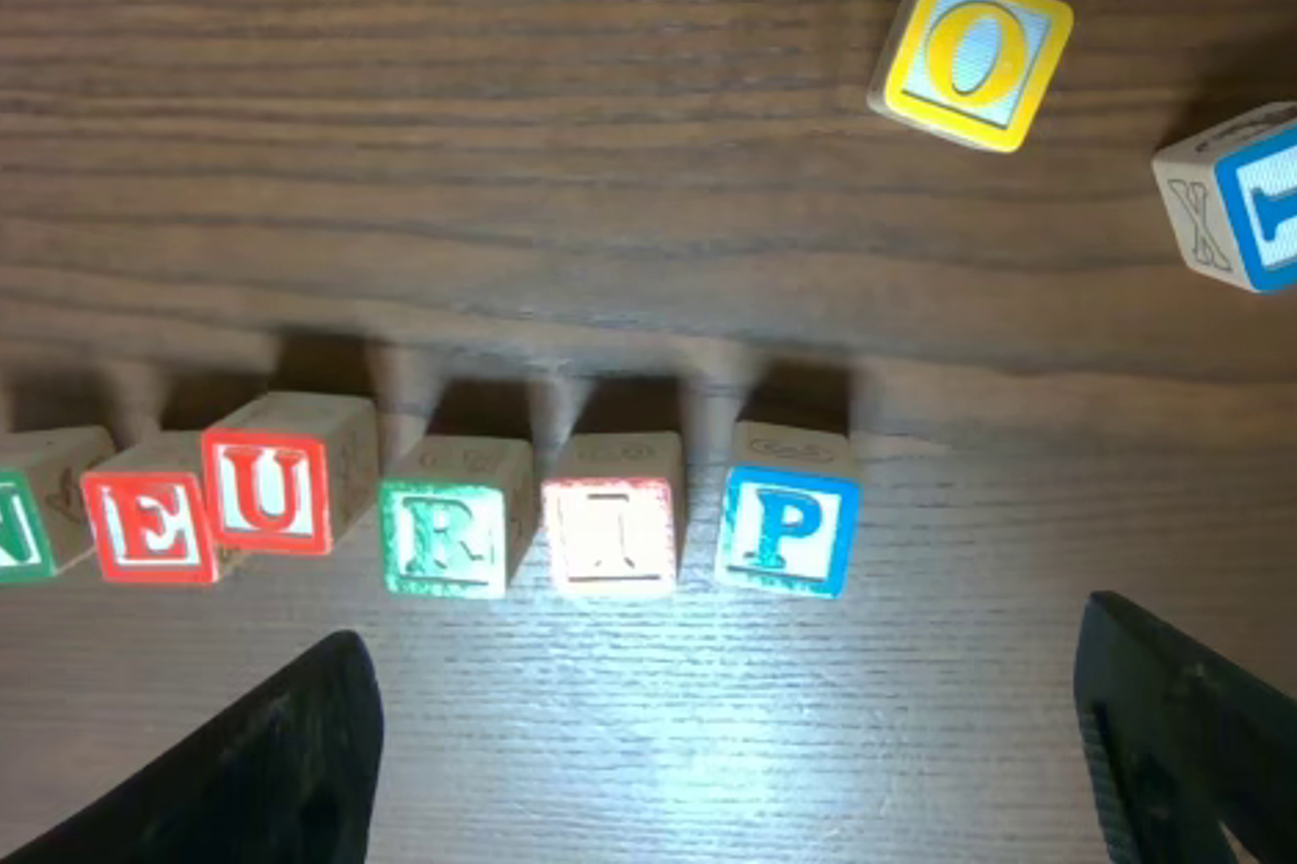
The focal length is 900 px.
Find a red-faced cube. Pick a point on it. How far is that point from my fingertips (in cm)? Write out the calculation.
Where the fingertips would meet: pixel (697, 691), depth: about 9.5 cm
Red-faced cube: pixel (288, 451), depth: about 20.8 cm
Forward = object depth - fingertip depth = 20.8 - 9.5 = 11.3 cm
Right of the fingertips: about -9.6 cm
Down from the fingertips: about -1.4 cm
Distance = sqrt(forward^2 + right^2 + down^2) = sqrt(11.3^2 + (-9.6)^2 + (-1.4)^2) = 14.9 cm
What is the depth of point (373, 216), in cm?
22.3
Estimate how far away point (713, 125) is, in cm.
21.2
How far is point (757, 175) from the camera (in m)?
0.214
